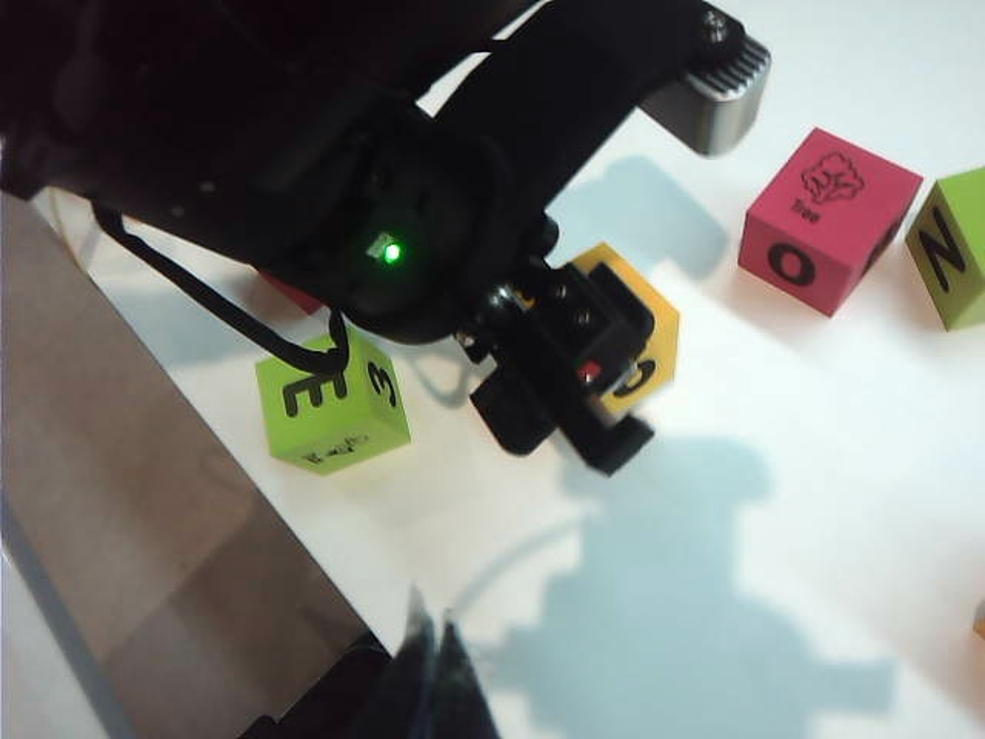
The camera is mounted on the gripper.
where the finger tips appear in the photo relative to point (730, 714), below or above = above
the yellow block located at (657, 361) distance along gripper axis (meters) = 0.180
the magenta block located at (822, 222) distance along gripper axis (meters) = 0.221
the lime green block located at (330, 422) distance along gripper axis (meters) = 0.194
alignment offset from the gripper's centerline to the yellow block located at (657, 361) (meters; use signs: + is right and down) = [0.068, 0.063]
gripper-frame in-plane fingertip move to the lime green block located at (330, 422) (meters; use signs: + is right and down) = [-0.073, 0.106]
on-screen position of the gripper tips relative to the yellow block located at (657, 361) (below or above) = below
